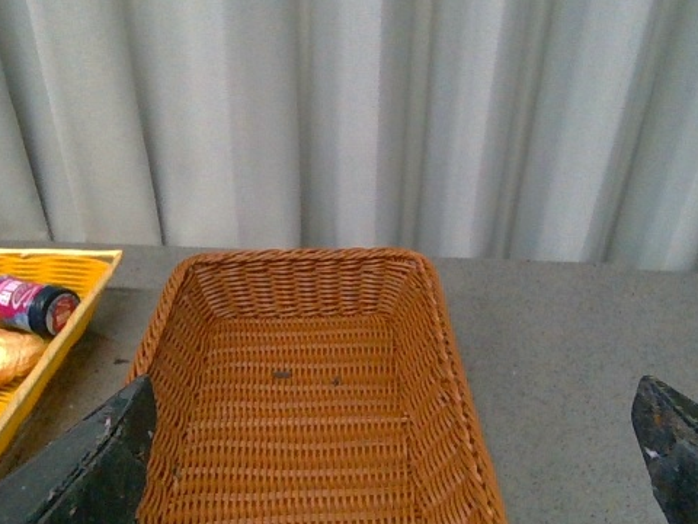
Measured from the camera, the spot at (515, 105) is 64 cm away.
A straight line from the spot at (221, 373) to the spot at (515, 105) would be 42 cm long.
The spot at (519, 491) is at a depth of 41 cm.
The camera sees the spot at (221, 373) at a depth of 49 cm.
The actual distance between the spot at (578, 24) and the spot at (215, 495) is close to 55 cm.
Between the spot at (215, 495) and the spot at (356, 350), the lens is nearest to the spot at (215, 495).
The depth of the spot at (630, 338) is 57 cm.
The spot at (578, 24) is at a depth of 59 cm.
